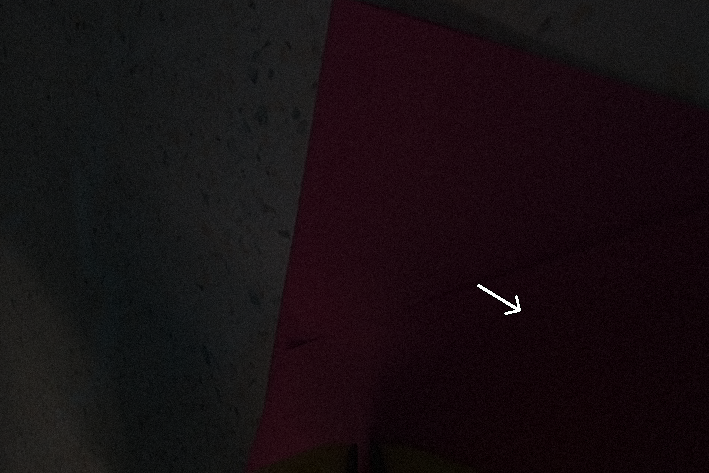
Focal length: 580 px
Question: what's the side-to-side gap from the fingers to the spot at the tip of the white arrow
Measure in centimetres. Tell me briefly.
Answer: Roughly 1.8 centimeters to the right.

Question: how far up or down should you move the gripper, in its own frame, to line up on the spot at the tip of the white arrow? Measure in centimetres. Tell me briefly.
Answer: It's 3.5 centimeters up.

